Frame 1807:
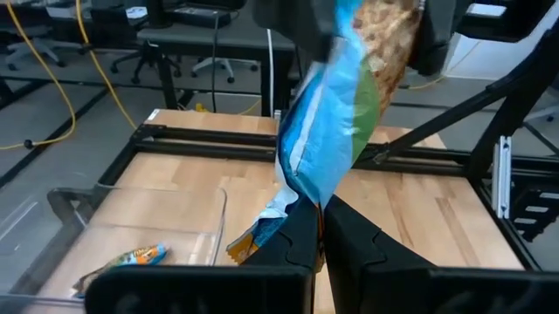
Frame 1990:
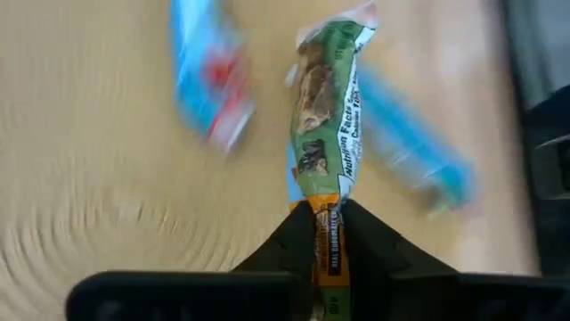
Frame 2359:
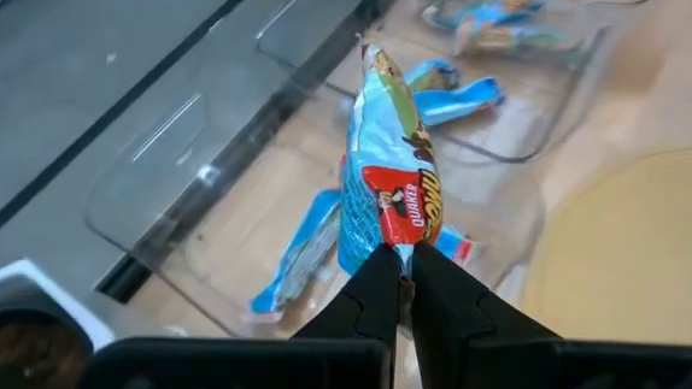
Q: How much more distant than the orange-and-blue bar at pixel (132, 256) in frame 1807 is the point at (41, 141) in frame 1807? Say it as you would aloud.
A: One hundred sixty centimetres.
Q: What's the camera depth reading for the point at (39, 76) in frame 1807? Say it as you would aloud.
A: Two hundred seventy-six centimetres.
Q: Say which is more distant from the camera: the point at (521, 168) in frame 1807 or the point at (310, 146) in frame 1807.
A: The point at (521, 168) in frame 1807.
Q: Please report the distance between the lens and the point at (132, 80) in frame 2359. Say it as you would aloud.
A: One hundred seventy-one centimetres.
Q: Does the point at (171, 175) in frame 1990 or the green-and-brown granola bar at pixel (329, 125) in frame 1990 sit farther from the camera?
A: The point at (171, 175) in frame 1990.
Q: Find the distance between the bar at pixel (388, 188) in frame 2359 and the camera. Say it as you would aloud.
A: Eleven centimetres.
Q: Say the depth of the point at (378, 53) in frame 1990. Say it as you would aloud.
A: Twenty centimetres.
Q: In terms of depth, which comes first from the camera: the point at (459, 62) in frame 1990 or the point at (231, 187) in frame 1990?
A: The point at (231, 187) in frame 1990.
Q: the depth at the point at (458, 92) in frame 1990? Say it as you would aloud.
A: Twenty-two centimetres.
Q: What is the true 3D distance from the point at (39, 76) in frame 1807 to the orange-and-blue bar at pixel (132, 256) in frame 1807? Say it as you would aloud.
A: Three hundred thirty-five centimetres.
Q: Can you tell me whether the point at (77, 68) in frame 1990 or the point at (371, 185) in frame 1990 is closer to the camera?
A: The point at (77, 68) in frame 1990.
